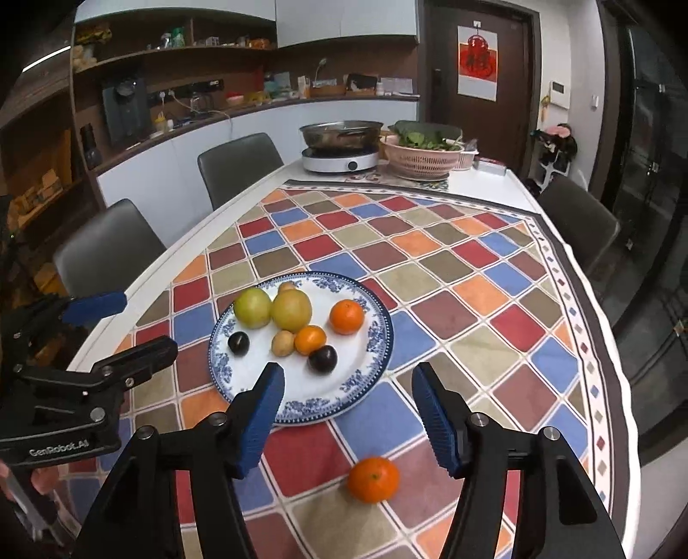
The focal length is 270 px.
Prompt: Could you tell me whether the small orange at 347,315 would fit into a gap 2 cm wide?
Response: Nope.

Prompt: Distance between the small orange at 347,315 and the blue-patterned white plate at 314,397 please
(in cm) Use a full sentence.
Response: The small orange at 347,315 and the blue-patterned white plate at 314,397 sit about 9.7 cm from each other.

